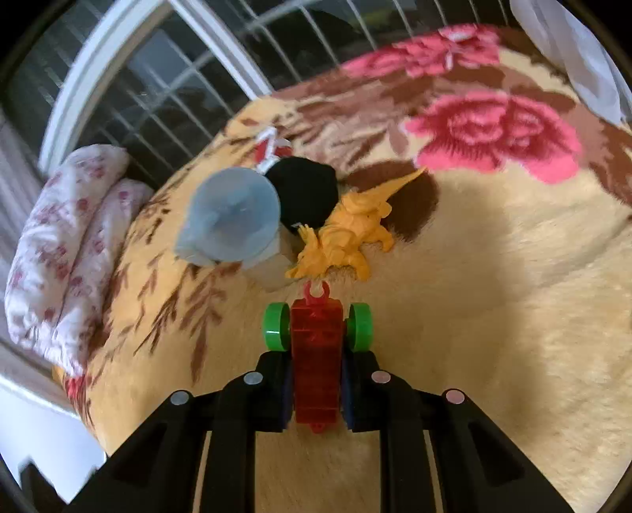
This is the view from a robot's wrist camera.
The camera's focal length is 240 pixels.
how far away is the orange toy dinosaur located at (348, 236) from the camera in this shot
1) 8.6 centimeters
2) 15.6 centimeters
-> 2) 15.6 centimeters
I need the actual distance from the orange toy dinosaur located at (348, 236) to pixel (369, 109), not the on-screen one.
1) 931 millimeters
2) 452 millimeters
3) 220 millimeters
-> 3) 220 millimeters
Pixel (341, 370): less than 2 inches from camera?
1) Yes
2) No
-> 2) No
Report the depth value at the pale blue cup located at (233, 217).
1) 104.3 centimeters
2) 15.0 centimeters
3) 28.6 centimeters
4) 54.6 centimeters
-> 2) 15.0 centimeters
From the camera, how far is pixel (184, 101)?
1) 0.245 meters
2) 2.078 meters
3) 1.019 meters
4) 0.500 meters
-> 4) 0.500 meters
